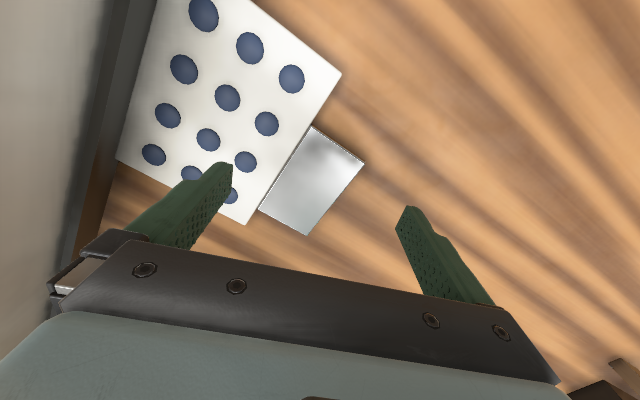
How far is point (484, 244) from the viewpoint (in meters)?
0.27

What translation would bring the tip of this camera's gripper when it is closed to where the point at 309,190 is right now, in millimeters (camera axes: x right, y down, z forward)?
(-10, -8, 74)

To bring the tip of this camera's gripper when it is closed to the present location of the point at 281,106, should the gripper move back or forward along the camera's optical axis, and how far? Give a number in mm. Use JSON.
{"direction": "forward", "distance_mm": 38}

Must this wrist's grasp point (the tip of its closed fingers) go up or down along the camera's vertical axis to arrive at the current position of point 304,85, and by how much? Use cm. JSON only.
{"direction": "up", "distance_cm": 8.7}

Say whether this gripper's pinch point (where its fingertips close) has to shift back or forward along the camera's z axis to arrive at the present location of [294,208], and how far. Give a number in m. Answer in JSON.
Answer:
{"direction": "forward", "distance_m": 0.083}

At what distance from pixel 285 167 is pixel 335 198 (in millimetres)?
56

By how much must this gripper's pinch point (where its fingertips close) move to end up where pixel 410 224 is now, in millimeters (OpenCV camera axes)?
(55, 16, -9)

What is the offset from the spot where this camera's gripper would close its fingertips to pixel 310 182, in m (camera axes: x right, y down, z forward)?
(-0.009, -0.015, 0.070)

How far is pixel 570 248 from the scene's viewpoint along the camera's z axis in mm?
266

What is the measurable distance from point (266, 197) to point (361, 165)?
0.312 feet

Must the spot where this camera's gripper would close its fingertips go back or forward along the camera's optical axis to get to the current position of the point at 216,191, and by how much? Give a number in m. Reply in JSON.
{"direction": "back", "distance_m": 0.032}

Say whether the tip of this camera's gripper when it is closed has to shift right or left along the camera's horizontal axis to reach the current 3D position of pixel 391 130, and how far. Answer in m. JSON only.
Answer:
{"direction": "right", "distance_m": 0.062}

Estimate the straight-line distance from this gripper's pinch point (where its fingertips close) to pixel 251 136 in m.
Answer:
0.09

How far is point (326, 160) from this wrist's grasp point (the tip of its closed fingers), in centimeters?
6.9

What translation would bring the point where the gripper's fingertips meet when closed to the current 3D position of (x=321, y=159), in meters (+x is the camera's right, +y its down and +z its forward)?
(0.001, -0.035, 0.059)

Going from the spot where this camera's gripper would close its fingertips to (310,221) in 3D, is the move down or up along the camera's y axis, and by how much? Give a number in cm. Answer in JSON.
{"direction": "down", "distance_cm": 2.3}

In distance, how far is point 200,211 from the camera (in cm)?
10.6

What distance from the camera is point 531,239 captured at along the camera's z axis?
26.1 centimetres

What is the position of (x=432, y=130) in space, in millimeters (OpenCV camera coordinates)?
(98, -60, 206)

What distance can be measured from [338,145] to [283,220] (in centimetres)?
9.4
